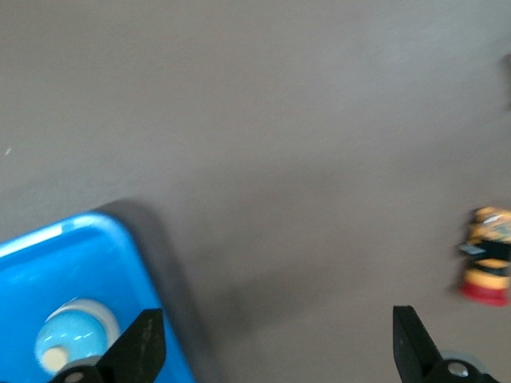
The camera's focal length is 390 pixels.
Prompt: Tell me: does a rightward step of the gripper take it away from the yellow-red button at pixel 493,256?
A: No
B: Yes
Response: A

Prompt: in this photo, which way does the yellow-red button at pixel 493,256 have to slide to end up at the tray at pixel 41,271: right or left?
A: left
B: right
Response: A

